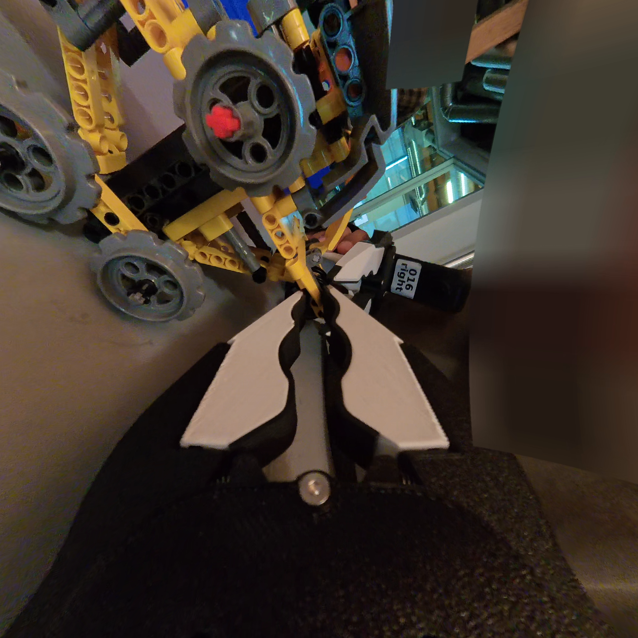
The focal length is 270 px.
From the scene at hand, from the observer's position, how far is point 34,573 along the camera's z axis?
0.064 m

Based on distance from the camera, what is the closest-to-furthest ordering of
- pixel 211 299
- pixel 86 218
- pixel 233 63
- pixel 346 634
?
pixel 346 634
pixel 233 63
pixel 86 218
pixel 211 299

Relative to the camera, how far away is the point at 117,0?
80mm

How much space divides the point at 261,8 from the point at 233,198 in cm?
5.5

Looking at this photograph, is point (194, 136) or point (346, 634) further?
point (194, 136)

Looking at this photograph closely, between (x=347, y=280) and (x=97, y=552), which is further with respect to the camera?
(x=347, y=280)

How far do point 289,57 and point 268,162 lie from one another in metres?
0.023

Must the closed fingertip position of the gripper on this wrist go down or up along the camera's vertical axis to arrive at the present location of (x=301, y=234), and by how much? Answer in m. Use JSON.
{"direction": "up", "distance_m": 0.029}

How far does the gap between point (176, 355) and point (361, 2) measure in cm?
14.2

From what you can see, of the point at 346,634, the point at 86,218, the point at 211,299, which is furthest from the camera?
the point at 211,299

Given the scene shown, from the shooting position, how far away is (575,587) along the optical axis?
0.044 metres

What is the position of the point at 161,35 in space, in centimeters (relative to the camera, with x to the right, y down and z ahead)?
(-4.7, -8.5, 8.1)

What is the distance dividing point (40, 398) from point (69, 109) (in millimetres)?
140

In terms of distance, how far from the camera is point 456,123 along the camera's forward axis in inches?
147.25

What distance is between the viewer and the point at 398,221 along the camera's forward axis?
15.491 ft

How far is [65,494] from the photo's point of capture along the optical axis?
2.95 inches

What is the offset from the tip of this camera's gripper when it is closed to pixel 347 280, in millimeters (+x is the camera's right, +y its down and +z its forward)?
(19, -11, 28)

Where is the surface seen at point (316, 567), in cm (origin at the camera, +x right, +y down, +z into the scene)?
(0.0, 3.9, 4.2)

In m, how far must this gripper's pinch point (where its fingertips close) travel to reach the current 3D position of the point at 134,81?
0.211

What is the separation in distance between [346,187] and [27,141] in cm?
10.0

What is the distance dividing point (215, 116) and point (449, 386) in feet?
0.317

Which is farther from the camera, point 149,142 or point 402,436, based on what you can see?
point 149,142

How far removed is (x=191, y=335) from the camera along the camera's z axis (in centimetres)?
14.6

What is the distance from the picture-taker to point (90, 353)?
9.5 cm

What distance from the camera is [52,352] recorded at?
86 mm

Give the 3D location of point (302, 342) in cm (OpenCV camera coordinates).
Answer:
(-1.8, 2.7, 30.4)

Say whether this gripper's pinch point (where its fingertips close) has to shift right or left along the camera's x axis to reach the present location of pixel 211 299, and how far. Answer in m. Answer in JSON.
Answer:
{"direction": "left", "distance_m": 0.070}
